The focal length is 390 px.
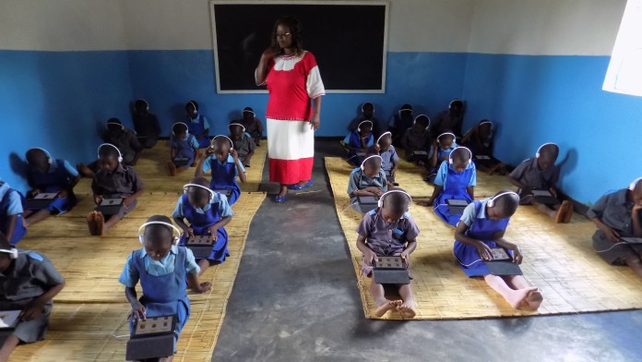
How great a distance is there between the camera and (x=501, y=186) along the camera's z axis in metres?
4.49

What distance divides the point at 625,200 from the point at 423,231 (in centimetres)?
145

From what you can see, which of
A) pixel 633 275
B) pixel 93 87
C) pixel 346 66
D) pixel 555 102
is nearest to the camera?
pixel 633 275

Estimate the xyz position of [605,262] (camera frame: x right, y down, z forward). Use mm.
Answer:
(2067, 593, 2809)

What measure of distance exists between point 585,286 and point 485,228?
2.35 ft

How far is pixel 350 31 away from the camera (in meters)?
5.89

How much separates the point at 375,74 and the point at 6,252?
209 inches

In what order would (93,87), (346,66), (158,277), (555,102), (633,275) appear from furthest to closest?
(346,66)
(93,87)
(555,102)
(633,275)
(158,277)

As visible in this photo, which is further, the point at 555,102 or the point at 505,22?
the point at 505,22

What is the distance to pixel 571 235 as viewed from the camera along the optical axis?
3244 millimetres

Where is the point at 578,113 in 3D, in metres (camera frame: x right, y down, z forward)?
(2.51, -0.66, 3.77)

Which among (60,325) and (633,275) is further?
(633,275)

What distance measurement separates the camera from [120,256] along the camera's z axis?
2842 mm

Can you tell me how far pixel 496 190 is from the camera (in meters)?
4.35

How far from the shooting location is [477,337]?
2090 millimetres

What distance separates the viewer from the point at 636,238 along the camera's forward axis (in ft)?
9.08

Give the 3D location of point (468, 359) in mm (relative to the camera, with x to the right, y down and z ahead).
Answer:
(739, 897, 1943)

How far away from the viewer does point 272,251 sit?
296 centimetres

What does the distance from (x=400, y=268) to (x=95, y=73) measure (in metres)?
4.73

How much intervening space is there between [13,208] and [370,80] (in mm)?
4876

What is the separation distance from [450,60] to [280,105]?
12.2 feet

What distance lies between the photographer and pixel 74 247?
2.95 meters

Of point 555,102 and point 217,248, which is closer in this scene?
point 217,248
